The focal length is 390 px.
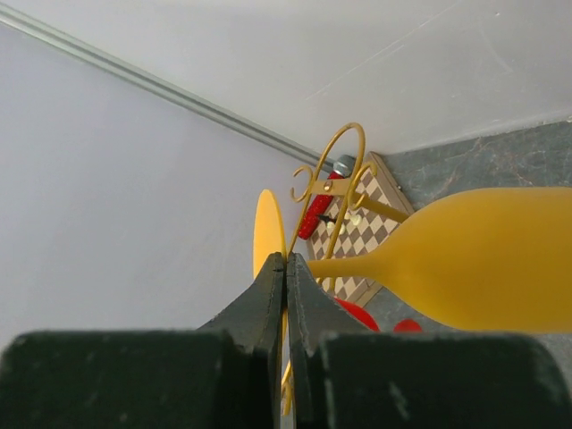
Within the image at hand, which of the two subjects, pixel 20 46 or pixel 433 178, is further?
pixel 20 46

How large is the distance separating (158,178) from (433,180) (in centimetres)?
57.0

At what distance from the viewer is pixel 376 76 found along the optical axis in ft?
1.899

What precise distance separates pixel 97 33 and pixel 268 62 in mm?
349

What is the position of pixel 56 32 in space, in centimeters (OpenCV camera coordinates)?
(-45.1, -35.9, 76.0)

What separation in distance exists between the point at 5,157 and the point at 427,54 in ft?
2.519

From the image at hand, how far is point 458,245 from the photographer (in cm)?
17.2

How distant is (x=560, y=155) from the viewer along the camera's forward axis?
19.44 inches

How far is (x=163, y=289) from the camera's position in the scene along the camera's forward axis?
2.805 feet

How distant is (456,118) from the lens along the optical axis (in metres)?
0.620

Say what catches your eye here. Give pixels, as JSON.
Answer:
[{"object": "gold wine glass rack", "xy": [329, 187]}]

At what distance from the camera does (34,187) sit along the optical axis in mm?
759

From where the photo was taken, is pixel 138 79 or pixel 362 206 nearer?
pixel 362 206

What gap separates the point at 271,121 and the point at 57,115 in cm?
44.1

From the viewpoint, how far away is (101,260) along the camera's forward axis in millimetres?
805

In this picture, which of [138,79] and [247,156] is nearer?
[138,79]

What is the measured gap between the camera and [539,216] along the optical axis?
0.570 feet

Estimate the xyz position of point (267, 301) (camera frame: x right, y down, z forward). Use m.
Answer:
(-0.004, 0.021, 0.094)
